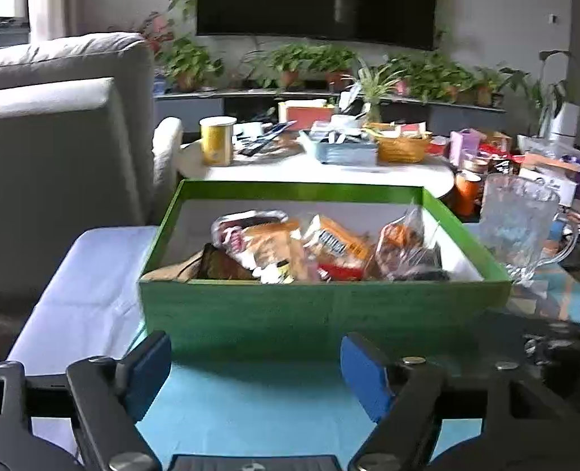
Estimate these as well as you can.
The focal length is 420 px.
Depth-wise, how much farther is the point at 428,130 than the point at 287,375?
240.1 centimeters
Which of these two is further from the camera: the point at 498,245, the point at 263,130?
The point at 263,130
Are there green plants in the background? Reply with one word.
Yes
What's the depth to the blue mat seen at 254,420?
24.9 centimeters
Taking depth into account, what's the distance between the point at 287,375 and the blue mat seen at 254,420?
4.7 centimeters
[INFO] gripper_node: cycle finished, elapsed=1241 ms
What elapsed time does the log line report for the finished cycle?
The log reports an elapsed time of 1241 ms.
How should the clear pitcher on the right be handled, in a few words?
Gently, holding it by its handle
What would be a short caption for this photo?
Robot gripper facing a bin of packages
